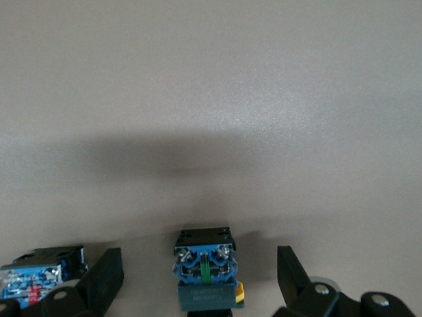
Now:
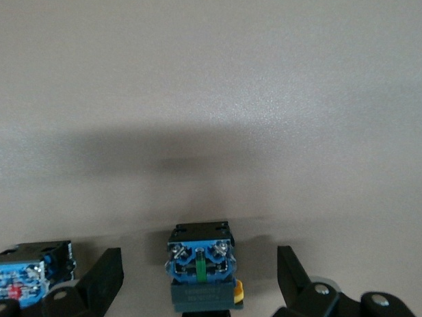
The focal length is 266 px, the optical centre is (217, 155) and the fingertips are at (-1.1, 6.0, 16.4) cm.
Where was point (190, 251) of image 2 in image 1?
[195, 254]
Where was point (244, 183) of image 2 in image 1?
[244, 191]
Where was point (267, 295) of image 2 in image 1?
[266, 291]
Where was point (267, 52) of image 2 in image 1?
[265, 71]
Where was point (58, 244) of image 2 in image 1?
[72, 249]
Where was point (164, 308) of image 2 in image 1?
[171, 308]
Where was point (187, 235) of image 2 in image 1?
[192, 240]
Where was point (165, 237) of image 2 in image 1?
[172, 242]
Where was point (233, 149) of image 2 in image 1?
[233, 160]
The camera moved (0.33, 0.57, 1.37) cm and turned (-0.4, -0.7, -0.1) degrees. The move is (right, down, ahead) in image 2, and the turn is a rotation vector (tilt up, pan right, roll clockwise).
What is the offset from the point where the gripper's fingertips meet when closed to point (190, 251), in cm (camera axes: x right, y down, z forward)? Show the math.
Match in image 1: (195, 254)
Lens distortion: small
With the camera's turn undone = (195, 254) rotated by (0.4, 0.7, 0.1) degrees = (198, 252)
Disparity in x = 198 − 190 = 8 px, too small to triangulate
Estimated depth ≈ 14.0 cm
Right of the camera = (x − centre x) × depth ÷ focal length = (190 − 217) × 14.0 ÷ 266 = -1.4 cm
Down from the camera = (y − centre y) × depth ÷ focal length = (251 − 155) × 14.0 ÷ 266 = 5.1 cm
Offset = (right, down, depth) − fingertips = (-1.4, 5.1, 14.0) − (-1.1, 6.0, 16.4) = (-0.3, -0.9, -2.4) cm
Would closing now pinch that exact spot? maybe
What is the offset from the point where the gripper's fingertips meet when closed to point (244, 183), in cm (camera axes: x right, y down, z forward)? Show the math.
Match in image 1: (244, 191)
Lens distortion: small
With the camera's turn undone = (244, 191) rotated by (0.4, 0.7, 0.1) degrees = (247, 189)
Disparity in y = 189 − 183 = 6 px, too small to triangulate
Estimated depth ≈ 16.2 cm
Right of the camera = (x − centre x) × depth ÷ focal length = (244 − 217) × 16.2 ÷ 266 = 1.6 cm
Down from the camera = (y − centre y) × depth ÷ focal length = (183 − 155) × 16.2 ÷ 266 = 1.7 cm
Offset = (right, down, depth) − fingertips = (1.6, 1.7, 16.2) − (-1.1, 6.0, 16.4) = (2.7, -4.3, -0.2) cm
Would closing now pinch that exact spot? no
